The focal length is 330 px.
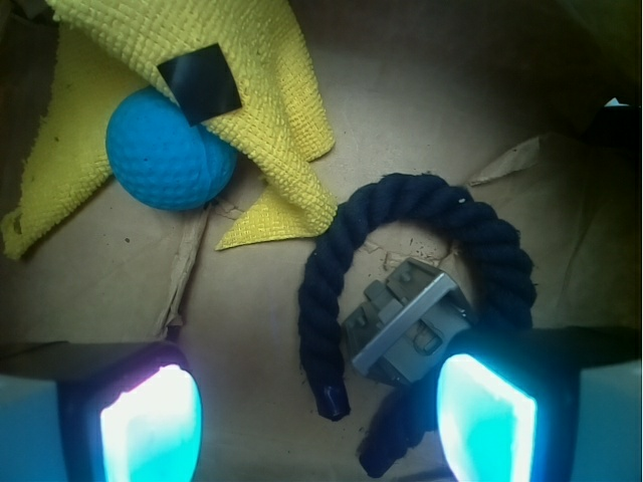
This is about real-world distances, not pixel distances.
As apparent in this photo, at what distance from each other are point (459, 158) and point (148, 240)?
5.59 inches

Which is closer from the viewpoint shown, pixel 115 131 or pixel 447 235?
pixel 115 131

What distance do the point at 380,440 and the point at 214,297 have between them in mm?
95

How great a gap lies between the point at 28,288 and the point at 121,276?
4.2 centimetres

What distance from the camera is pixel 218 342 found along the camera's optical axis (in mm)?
143

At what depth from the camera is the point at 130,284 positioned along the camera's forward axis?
0.141 m

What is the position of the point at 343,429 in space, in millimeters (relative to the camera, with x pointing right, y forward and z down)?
(17, 145, 82)

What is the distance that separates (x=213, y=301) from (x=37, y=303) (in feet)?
0.254

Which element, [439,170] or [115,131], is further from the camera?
[439,170]

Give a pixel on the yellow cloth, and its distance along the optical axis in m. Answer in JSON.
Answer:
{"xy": [182, 51], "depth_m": 0.088}

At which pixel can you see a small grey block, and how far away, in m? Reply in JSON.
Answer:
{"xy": [407, 320], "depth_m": 0.114}

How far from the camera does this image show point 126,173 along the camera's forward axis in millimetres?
103

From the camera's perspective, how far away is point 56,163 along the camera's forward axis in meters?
0.134

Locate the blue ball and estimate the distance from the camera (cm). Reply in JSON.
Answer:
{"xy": [161, 150], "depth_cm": 10.0}

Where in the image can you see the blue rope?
(421,201)

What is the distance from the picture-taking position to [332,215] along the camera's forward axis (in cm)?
13.5

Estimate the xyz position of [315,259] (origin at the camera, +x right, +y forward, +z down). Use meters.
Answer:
(0.004, 0.135, 0.006)

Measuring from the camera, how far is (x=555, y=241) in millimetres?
146

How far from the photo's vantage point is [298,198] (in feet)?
0.416

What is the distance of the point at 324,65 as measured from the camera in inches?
5.53
